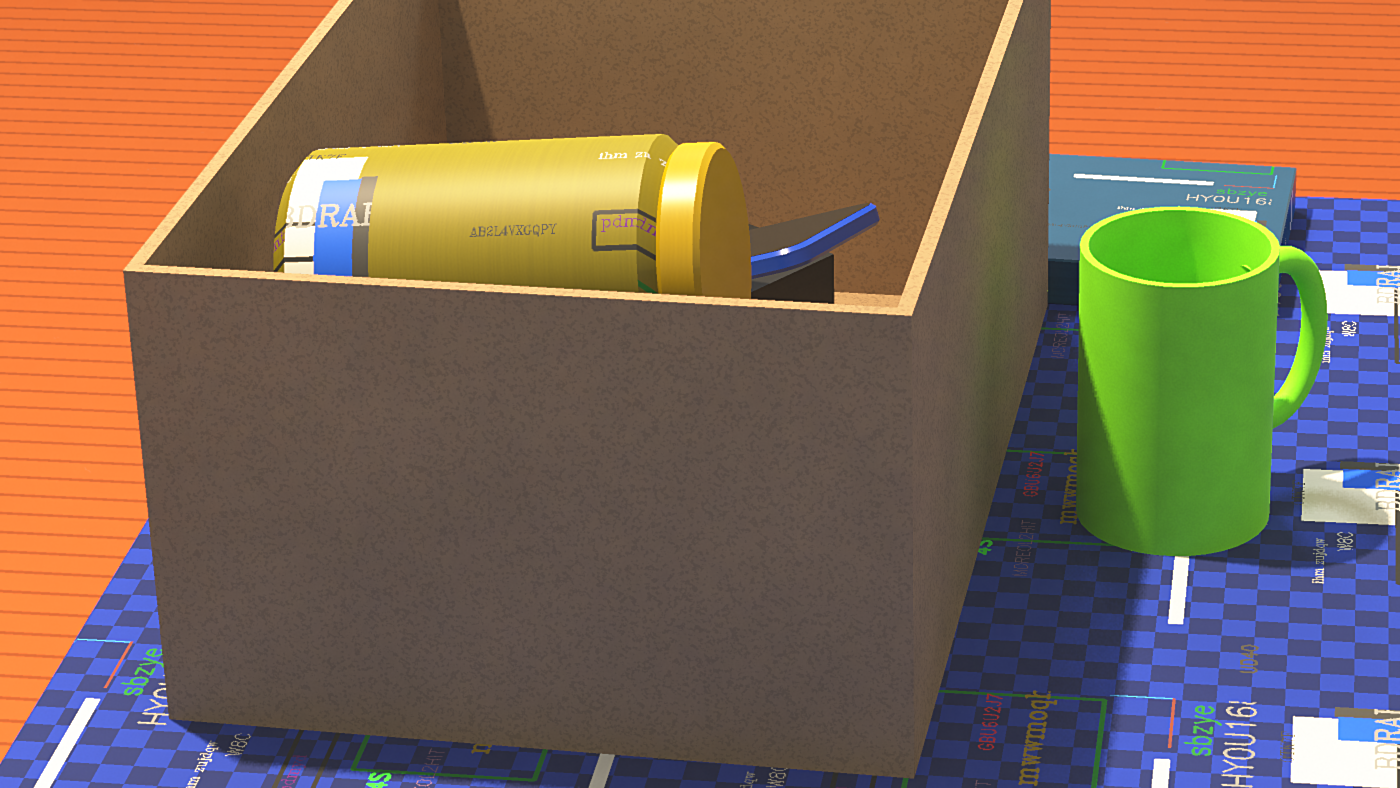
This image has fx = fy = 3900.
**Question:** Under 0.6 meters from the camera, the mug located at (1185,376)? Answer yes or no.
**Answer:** no

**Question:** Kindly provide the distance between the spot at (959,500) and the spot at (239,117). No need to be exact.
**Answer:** roughly 2.4 meters

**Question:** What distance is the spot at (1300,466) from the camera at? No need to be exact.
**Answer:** Depth: 1.5 meters.

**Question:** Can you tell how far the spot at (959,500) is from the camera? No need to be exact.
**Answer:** I'd say 1.4 meters.

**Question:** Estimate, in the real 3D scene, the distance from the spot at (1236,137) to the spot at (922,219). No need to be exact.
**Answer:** 2.0 meters or so.

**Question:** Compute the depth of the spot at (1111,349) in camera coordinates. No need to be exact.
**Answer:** Somewhere near 1.4 meters.

